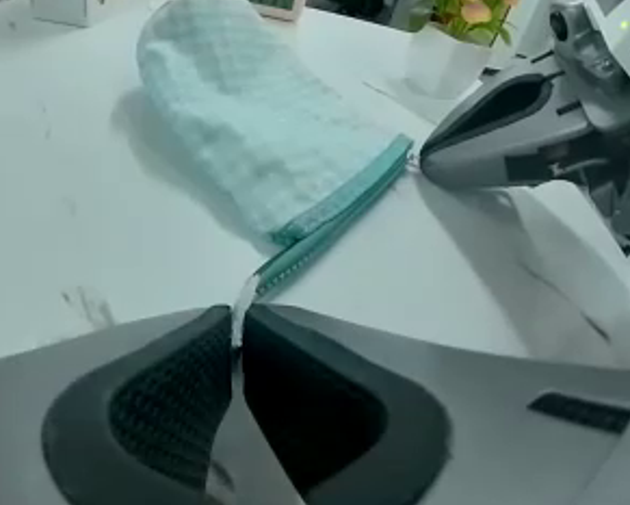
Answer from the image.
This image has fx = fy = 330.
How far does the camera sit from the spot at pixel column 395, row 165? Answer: Approximately 0.20 m.
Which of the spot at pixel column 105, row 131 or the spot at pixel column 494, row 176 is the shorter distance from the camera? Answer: The spot at pixel column 105, row 131.
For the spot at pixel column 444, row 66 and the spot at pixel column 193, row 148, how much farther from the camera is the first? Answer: Approximately 0.14 m.
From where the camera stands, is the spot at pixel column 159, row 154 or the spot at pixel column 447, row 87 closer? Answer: The spot at pixel column 159, row 154.
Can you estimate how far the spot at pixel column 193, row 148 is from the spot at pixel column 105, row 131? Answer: Approximately 0.06 m.
